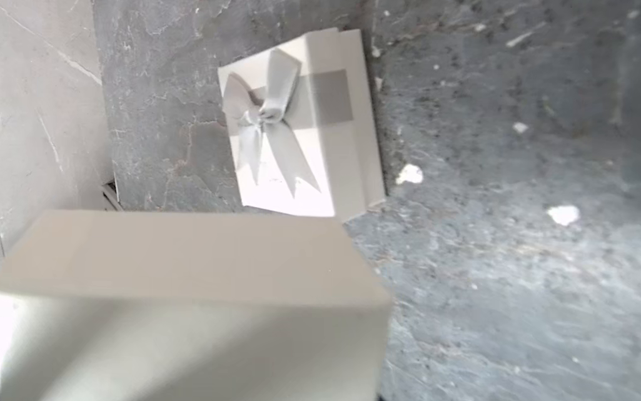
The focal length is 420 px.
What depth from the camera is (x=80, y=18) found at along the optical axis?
536 millimetres

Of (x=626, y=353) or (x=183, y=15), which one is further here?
(x=183, y=15)

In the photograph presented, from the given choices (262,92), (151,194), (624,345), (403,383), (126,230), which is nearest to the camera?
(126,230)

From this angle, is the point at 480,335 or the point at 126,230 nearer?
the point at 126,230

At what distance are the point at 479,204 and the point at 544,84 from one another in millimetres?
45

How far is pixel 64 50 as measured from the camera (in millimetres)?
534

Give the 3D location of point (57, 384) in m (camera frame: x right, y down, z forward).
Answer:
(-0.047, 0.032, 0.069)

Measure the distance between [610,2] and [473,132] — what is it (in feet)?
0.17

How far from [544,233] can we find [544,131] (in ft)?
0.10

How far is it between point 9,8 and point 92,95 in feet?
0.54

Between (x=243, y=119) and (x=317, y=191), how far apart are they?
0.05m

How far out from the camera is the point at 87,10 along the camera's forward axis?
542 millimetres

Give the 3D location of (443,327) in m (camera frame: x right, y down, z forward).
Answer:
(0.047, 0.049, 0.209)

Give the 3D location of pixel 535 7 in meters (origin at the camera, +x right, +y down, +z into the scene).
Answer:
(0.061, -0.056, 0.148)

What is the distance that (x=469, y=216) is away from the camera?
0.18 meters

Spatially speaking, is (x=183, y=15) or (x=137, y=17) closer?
(x=183, y=15)

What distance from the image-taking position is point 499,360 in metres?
0.20

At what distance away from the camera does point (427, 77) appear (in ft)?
0.58

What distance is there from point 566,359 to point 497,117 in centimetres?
7.8

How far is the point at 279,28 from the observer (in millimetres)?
230

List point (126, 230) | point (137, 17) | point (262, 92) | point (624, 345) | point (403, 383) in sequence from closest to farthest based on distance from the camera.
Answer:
point (126, 230) < point (624, 345) < point (262, 92) < point (403, 383) < point (137, 17)

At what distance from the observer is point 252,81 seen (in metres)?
0.20

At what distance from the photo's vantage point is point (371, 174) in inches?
7.81
